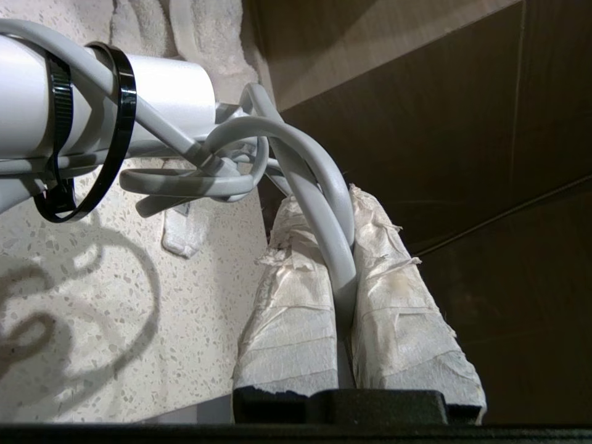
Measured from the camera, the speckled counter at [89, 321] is twenty-two centimetres away.
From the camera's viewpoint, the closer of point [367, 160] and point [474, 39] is point [474, 39].
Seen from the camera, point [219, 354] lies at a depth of thirty-one centimetres.
